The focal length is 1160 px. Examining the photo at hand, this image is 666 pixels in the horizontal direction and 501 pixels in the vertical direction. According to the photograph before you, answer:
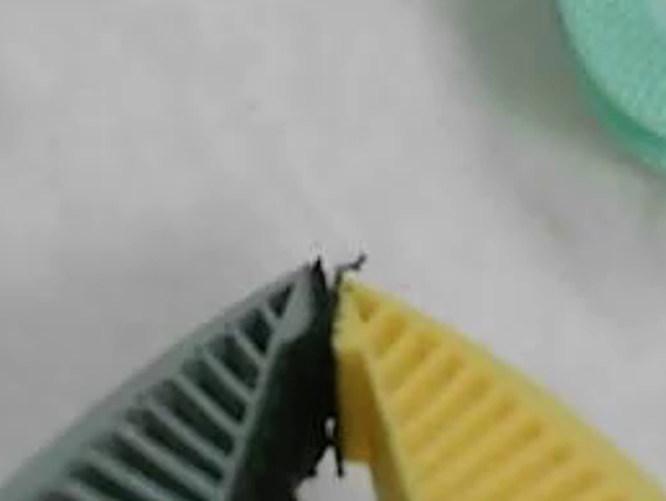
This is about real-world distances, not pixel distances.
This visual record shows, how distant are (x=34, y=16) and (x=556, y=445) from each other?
0.382 feet

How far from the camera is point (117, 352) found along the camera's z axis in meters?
0.179

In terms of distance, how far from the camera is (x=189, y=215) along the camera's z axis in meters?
0.179

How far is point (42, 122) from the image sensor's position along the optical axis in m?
0.183

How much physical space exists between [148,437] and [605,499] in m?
0.041

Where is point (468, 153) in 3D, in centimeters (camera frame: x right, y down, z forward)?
(2.0, -1.4, 17.3)

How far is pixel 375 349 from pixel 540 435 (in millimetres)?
22

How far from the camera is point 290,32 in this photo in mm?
178

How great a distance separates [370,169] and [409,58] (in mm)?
18

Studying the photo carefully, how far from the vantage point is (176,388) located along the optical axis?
0.368 ft

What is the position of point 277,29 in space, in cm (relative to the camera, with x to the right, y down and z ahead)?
(-0.9, -3.4, 17.8)

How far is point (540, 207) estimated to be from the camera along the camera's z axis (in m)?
0.171

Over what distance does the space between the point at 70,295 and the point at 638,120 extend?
0.088 metres

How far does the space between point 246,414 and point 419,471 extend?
17mm

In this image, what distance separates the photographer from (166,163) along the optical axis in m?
0.180

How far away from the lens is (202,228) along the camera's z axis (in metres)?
0.179

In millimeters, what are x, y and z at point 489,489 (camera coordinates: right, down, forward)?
(13, 20, 102)

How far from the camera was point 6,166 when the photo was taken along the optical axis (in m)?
0.184
